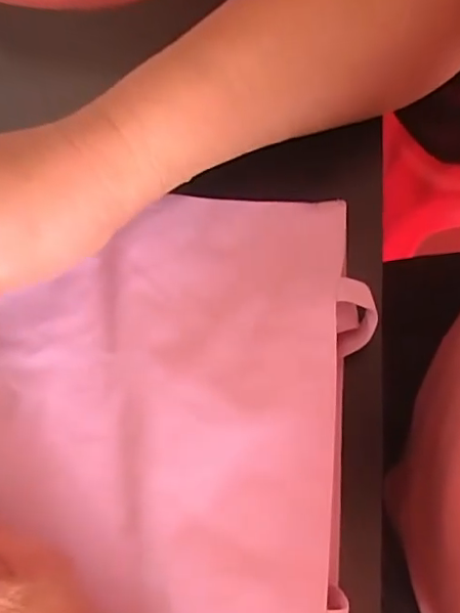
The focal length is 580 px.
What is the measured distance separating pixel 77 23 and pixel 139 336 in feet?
0.645

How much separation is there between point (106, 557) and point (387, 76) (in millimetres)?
259

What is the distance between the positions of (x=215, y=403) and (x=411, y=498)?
0.174m

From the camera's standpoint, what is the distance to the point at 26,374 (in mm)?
293

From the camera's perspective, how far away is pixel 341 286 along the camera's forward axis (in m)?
0.269

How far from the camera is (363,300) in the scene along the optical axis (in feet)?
0.857

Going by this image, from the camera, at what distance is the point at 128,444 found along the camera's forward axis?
10.41 inches

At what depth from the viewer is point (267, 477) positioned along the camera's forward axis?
0.242 metres

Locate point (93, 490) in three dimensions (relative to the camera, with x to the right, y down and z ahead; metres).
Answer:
(-0.062, 0.086, 0.267)

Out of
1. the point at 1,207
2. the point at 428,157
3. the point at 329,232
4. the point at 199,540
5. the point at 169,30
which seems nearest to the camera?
the point at 1,207

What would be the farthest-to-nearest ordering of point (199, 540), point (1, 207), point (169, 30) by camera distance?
point (169, 30), point (199, 540), point (1, 207)

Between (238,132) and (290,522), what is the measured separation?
0.559 feet

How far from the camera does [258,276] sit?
0.284 metres

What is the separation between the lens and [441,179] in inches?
24.86

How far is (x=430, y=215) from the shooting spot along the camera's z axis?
65.7 cm

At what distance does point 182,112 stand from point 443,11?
134 mm

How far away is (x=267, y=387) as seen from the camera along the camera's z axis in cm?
25.4

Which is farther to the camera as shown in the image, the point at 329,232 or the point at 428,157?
the point at 428,157

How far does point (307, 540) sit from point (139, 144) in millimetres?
175

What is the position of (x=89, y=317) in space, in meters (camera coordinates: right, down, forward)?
(-0.070, 0.007, 0.299)

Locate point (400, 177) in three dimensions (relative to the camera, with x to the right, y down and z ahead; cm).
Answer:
(19.4, -14.2, 66.2)

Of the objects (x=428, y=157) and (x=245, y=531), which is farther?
(x=428, y=157)
